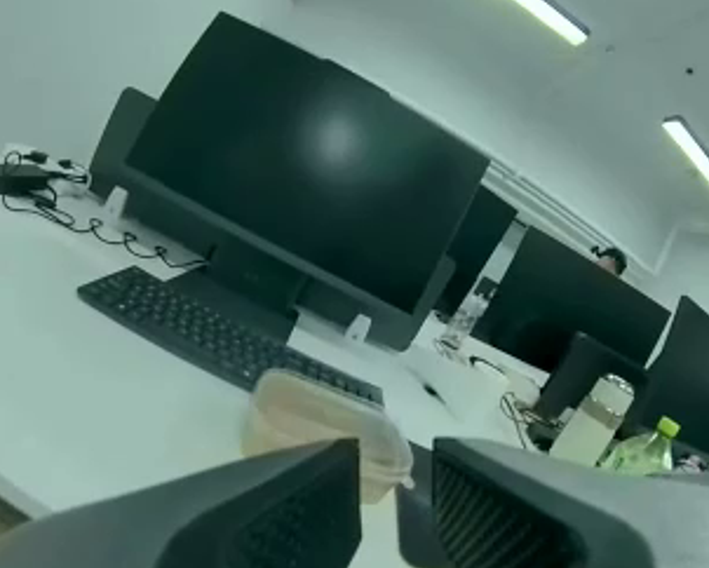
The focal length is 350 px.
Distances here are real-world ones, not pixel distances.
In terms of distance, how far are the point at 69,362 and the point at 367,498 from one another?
30.4 cm

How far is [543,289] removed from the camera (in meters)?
0.958

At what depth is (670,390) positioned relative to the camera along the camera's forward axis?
0.582 meters

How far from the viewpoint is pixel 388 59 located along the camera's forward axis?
2913 mm

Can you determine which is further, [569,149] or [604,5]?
[569,149]

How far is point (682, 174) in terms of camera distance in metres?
2.743

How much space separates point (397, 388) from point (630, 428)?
0.502 metres

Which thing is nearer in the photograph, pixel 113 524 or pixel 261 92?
pixel 113 524

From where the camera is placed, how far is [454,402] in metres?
0.629

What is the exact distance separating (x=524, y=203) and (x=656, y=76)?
64.79 inches

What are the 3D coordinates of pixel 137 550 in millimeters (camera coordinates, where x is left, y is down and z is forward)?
(36, 43, 46)

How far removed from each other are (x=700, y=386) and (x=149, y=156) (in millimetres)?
1224

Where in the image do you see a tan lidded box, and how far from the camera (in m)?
[325, 418], 0.401 m

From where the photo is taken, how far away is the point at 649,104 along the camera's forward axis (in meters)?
2.333

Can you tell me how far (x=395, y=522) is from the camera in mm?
308

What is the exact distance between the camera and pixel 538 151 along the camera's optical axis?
3034mm

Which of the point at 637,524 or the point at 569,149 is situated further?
the point at 569,149

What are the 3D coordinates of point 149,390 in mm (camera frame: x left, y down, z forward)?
(198, 103, 317)
